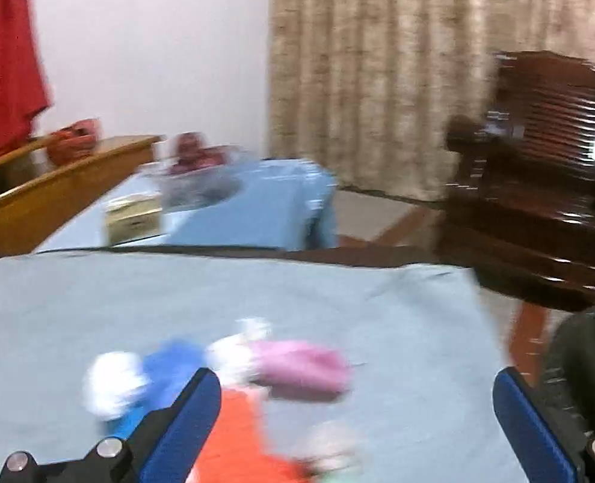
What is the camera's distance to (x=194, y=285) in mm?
486

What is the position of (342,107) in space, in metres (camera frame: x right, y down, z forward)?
(0.266, -0.867, 2.274)

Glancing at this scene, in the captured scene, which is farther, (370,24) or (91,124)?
(370,24)

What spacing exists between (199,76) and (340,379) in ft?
7.08

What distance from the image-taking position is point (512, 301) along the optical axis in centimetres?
118.6

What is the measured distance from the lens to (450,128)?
1.20m

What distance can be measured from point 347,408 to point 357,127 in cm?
219.0

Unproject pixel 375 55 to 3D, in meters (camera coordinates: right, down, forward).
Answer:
(0.432, -1.150, 2.030)

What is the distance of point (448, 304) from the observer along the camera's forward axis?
1.277 feet

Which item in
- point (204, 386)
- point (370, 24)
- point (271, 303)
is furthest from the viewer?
point (370, 24)

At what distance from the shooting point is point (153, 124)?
187.0cm

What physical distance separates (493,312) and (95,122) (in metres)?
1.70

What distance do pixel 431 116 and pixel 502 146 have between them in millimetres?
561

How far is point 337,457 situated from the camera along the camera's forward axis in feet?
0.70

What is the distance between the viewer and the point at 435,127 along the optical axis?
199.6cm

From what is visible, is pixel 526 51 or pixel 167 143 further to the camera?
pixel 167 143

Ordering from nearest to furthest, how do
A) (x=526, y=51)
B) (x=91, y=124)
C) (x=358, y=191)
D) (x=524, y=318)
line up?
1. (x=524, y=318)
2. (x=91, y=124)
3. (x=526, y=51)
4. (x=358, y=191)

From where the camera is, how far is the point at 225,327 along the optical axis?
1.324 feet

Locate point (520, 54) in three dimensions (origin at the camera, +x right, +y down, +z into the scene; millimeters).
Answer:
(1039, -968, 1416)

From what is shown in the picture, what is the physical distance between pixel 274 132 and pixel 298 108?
27.9 cm

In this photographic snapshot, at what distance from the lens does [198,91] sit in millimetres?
2051

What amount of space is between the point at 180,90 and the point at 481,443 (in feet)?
7.13

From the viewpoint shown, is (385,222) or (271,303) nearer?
(271,303)
